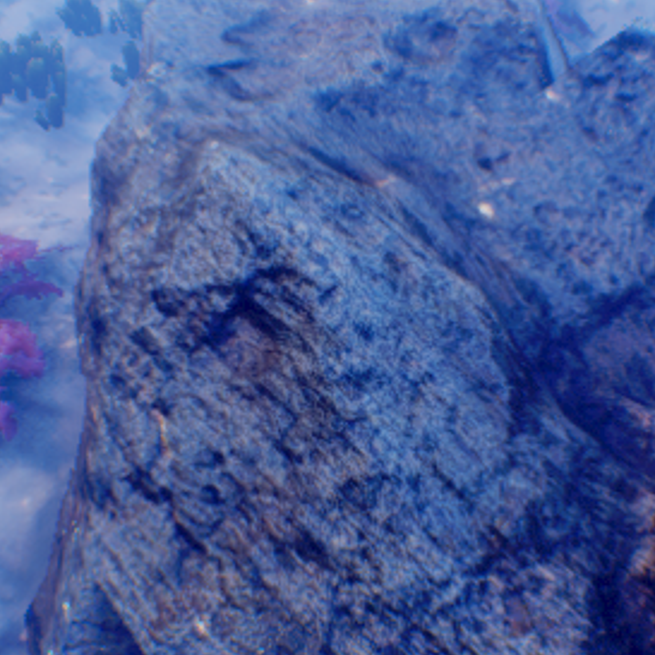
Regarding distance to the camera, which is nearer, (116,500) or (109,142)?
(116,500)

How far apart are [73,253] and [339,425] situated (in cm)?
474

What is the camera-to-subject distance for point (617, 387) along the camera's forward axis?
567cm

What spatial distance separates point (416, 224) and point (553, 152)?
1.73 meters

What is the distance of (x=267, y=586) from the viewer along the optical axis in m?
4.56

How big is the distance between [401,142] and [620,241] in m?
1.94

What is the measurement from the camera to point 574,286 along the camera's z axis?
19.1 feet

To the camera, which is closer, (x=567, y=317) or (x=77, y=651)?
(x=77, y=651)

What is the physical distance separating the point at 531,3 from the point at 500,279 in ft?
9.42

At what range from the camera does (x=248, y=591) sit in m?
4.59

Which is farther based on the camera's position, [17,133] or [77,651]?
[17,133]

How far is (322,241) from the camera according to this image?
4.60 metres

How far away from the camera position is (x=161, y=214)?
547cm

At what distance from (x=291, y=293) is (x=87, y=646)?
285 cm

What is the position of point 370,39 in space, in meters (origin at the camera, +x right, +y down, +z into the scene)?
(0.39, -2.55, 6.91)

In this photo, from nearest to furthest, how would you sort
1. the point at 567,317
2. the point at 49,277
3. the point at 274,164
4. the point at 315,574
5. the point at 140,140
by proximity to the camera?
the point at 315,574
the point at 274,164
the point at 567,317
the point at 140,140
the point at 49,277

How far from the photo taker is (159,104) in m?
6.53

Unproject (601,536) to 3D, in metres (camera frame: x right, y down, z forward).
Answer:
(1.58, 1.21, 4.35)

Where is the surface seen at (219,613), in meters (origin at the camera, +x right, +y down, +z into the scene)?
(-0.65, 1.73, 4.61)

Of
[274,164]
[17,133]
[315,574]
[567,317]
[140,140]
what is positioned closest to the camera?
[315,574]

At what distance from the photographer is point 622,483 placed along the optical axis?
4483 millimetres

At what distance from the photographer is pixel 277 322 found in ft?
15.3

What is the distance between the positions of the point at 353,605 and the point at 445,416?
119 centimetres
